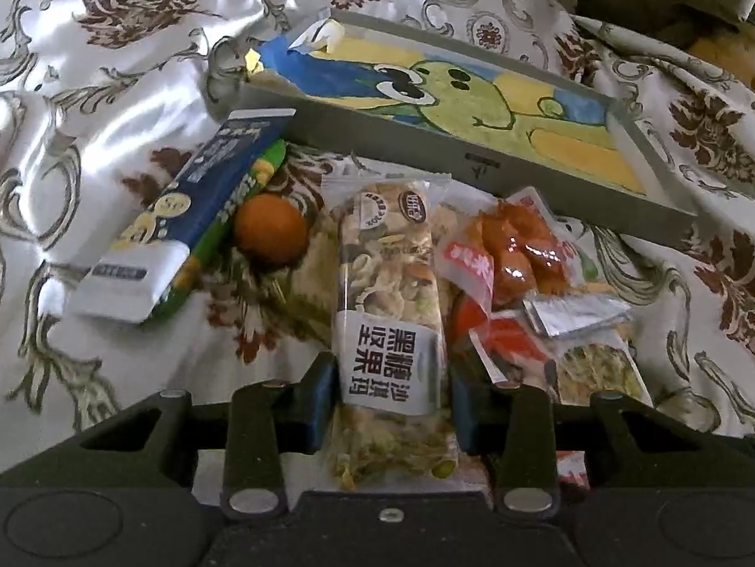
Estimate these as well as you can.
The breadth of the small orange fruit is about 4 centimeters.
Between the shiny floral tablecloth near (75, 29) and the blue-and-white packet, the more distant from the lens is the shiny floral tablecloth.
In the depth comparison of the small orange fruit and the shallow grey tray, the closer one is the small orange fruit.
